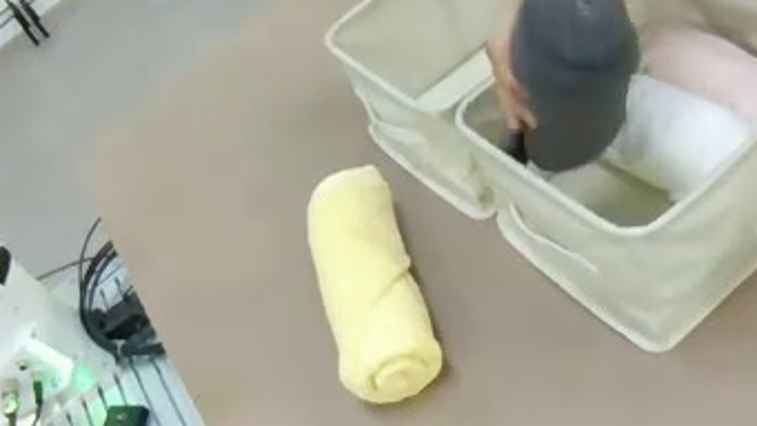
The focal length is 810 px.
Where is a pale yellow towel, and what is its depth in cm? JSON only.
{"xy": [389, 353], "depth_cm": 62.6}
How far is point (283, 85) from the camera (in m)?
1.026
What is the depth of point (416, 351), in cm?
63.0
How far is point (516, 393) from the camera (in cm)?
64.4
